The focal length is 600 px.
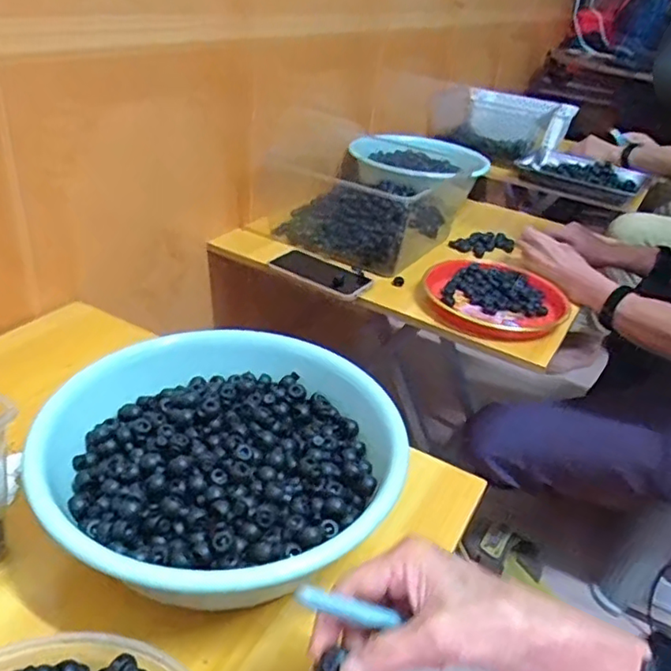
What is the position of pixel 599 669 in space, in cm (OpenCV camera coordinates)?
(13.2, 16.7, 30.1)

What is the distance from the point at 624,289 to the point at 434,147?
520 millimetres

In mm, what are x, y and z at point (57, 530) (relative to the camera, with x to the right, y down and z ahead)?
(-185, 129, 402)

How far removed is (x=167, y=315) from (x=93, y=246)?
17.2 centimetres

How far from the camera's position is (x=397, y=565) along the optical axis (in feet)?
1.087

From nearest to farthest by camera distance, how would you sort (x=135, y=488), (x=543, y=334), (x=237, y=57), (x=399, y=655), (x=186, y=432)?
(x=399, y=655) < (x=135, y=488) < (x=186, y=432) < (x=543, y=334) < (x=237, y=57)

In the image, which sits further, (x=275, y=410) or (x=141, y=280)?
(x=141, y=280)

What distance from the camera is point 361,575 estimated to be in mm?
335

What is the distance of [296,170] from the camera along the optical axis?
107.1 cm

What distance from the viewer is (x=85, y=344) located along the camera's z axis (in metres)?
0.729

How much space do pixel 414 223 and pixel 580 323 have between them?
2.203 feet

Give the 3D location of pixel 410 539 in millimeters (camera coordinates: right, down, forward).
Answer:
(42, 115, 339)

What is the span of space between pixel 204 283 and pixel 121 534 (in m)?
0.618

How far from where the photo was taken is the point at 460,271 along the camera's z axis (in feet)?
3.120

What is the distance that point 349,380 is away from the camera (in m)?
0.592

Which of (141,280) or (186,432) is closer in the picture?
(186,432)

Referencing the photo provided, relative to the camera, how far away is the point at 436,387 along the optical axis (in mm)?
1409

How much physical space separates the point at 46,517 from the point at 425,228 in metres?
0.803

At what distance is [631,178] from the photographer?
1.332m

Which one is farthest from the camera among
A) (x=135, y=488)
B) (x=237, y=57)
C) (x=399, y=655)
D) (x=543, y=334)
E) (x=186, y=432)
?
(x=237, y=57)

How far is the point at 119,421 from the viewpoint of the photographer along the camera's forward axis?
550mm

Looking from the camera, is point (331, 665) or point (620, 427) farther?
point (620, 427)

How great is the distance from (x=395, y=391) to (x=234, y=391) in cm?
59.8
